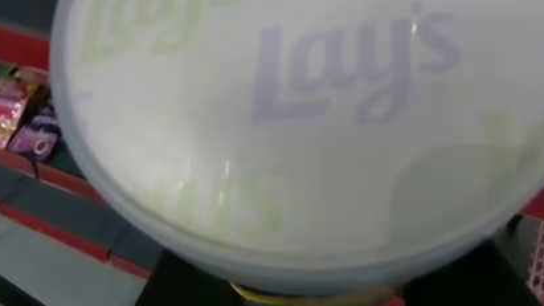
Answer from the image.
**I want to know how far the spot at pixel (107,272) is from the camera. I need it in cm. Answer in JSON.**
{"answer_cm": 125.5}

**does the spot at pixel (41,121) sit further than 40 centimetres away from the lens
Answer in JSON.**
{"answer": true}

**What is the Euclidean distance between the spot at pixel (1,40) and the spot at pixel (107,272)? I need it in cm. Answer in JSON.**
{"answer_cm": 90.6}

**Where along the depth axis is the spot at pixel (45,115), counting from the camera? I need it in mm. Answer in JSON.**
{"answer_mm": 961}

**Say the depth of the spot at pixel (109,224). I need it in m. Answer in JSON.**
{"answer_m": 1.253}

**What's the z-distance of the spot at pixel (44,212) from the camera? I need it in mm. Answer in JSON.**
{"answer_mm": 1314}

